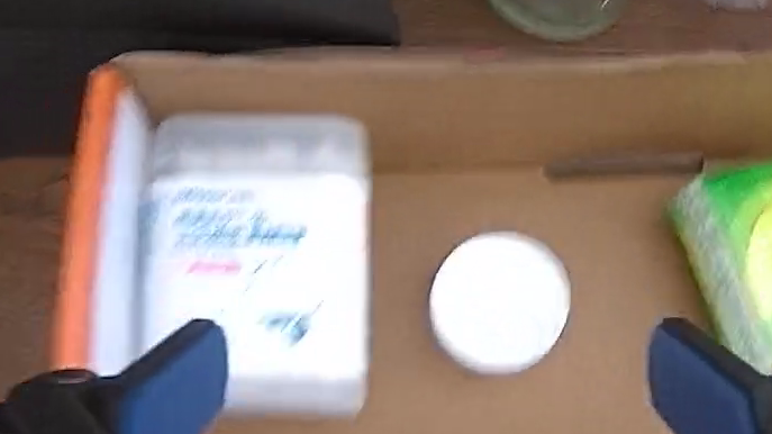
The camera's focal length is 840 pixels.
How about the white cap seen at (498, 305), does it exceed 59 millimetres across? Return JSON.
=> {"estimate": false}
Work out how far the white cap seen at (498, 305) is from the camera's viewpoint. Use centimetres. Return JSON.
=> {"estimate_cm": 25.1}
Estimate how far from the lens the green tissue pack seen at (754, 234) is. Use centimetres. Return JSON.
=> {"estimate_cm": 25.3}
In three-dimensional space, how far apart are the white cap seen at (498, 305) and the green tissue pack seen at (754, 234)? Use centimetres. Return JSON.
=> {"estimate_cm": 8.5}
